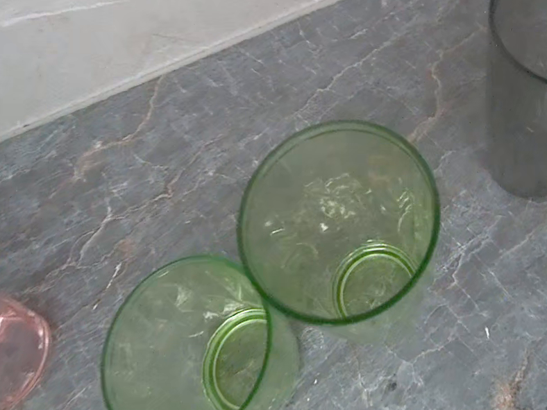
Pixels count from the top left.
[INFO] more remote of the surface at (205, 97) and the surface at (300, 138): surface at (205, 97)
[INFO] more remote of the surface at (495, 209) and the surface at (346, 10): surface at (346, 10)
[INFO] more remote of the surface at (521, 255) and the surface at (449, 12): surface at (449, 12)
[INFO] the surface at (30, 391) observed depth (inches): 14.6
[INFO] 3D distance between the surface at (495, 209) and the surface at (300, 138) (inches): 6.9
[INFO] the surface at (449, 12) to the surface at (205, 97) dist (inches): 8.7
